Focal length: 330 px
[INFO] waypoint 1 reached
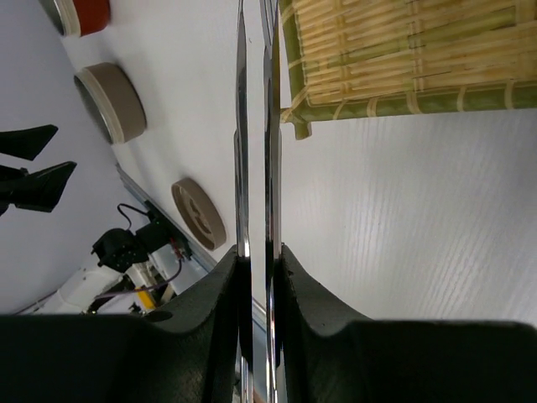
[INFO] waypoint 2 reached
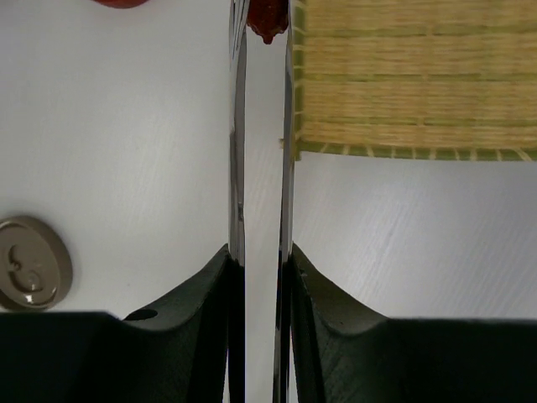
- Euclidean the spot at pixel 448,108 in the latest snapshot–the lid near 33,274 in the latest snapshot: 46.3 cm.
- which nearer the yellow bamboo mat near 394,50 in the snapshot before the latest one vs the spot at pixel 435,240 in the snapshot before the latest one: The yellow bamboo mat near 394,50 in the snapshot before the latest one.
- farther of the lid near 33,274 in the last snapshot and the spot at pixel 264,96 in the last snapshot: The lid near 33,274 in the last snapshot.
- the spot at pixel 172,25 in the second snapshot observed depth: 29.4 cm.
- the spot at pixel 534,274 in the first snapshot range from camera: 15.0 cm.
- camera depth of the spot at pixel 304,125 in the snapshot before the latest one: 18.2 cm.
